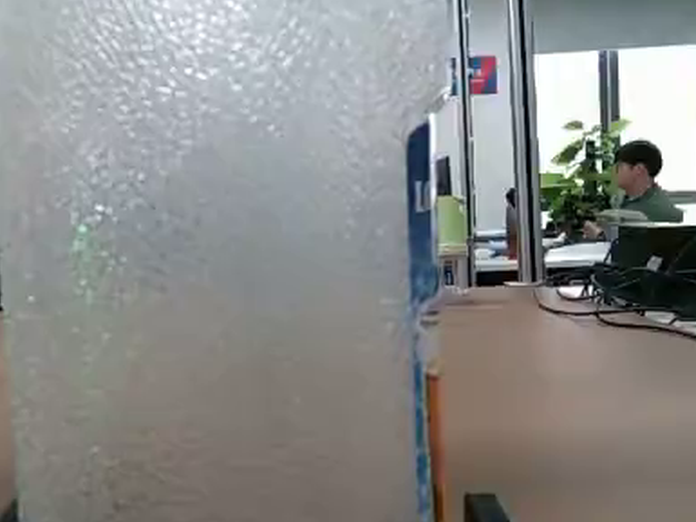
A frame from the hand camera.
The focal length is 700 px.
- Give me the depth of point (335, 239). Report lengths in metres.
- About 0.108 m from the camera.
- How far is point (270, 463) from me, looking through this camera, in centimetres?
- 10.7 cm from the camera.
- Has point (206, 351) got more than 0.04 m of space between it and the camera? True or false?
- true
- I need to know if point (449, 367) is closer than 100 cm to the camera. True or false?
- true
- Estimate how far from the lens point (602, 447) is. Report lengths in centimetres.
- About 46.8 cm from the camera.
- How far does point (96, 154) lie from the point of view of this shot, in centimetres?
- Close to 10.3 cm.
